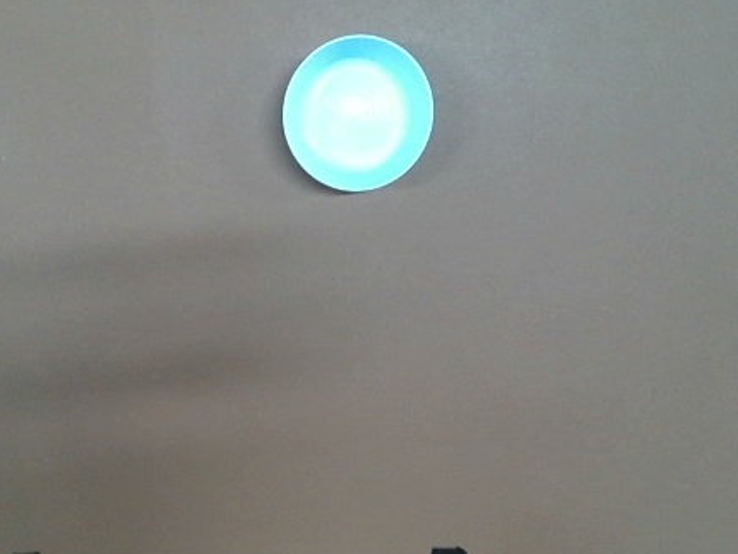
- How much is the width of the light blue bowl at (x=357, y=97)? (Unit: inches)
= 4.8
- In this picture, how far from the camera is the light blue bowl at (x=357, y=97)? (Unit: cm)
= 55.1
